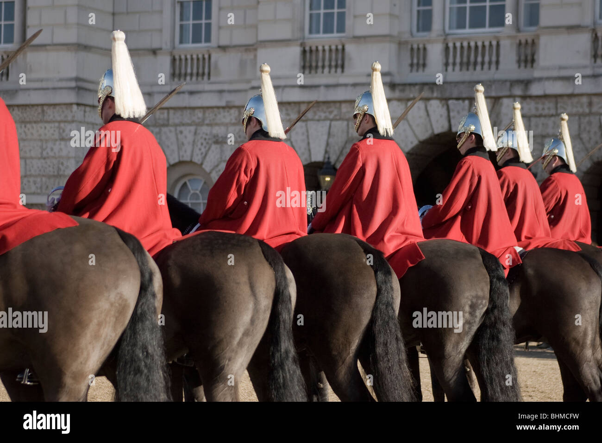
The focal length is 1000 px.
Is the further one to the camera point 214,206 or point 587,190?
point 587,190

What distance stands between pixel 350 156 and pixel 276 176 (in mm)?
679

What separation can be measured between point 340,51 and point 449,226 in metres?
8.99

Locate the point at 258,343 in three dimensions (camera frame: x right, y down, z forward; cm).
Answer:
(-23, 66, 541)

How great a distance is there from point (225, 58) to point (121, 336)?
13.1 meters

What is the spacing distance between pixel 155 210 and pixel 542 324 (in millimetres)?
2941

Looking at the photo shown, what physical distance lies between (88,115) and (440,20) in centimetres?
625

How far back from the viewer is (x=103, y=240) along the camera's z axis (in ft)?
15.1

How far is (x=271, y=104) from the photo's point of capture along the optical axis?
673 centimetres

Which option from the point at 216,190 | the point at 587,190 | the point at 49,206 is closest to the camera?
the point at 216,190

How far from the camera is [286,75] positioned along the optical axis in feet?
54.0

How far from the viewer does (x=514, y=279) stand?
7.13 m

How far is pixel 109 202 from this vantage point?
569 centimetres

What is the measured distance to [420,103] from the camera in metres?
15.8

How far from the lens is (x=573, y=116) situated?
1481cm

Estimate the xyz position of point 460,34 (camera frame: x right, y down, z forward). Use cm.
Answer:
(254, -299, 1591)

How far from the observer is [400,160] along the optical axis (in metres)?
7.06

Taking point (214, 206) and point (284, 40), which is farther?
point (284, 40)

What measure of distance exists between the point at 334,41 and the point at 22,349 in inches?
487

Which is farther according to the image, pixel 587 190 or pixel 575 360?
pixel 587 190

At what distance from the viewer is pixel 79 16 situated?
17234 millimetres

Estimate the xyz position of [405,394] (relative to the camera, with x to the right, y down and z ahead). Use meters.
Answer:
(0.61, 1.01, 5.82)

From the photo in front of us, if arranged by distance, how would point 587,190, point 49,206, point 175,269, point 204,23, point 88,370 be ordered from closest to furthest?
1. point 88,370
2. point 175,269
3. point 49,206
4. point 587,190
5. point 204,23
